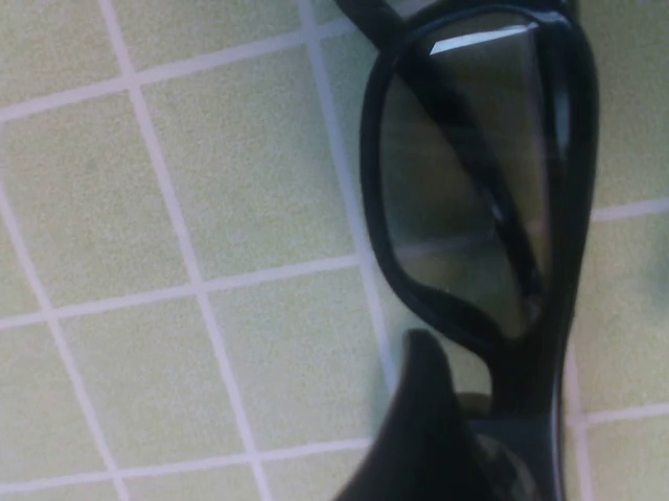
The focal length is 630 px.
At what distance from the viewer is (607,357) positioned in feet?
0.466

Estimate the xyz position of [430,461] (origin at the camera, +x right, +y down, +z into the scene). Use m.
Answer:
(0.011, 0.022, 0.071)

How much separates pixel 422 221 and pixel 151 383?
78 mm

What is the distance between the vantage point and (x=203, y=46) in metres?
0.128

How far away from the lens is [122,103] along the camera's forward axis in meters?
0.134

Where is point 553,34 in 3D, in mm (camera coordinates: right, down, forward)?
(40, -42, 116)

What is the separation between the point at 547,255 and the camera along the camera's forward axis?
0.133 metres

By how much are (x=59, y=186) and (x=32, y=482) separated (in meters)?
0.086

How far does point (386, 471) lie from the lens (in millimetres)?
69

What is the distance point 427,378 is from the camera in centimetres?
9.4

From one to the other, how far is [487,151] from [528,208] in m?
0.015

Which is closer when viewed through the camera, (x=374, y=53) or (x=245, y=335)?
(x=374, y=53)

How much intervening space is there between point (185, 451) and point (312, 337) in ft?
0.156

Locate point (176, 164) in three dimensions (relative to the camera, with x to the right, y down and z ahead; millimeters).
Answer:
(-34, -22, 137)

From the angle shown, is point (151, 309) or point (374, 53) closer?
point (374, 53)

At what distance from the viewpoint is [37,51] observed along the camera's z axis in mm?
133

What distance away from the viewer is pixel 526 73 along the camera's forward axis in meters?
0.121

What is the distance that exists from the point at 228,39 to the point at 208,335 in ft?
0.220

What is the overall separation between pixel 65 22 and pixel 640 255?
12.7cm

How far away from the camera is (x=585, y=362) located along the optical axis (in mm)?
143
